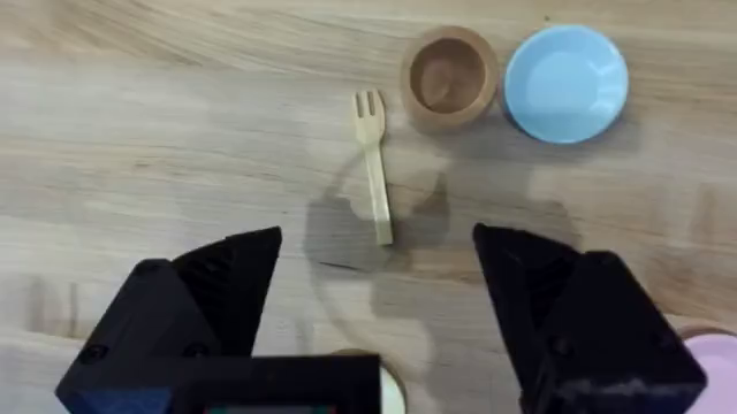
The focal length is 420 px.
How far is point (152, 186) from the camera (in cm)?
32.8
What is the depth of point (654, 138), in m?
0.286
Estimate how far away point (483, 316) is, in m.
0.302
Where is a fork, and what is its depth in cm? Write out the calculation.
Position in the image: (373, 165)
Opposite edges: (367, 90), (385, 245)
Size in the image = sqrt((385 - 367)**2 + (245 - 90)**2) = 156 px
Physical size ~ 11.4 cm
Depth = focal length * physical size / size in the image = 420 * 11.4 / 156 = 30.7 cm
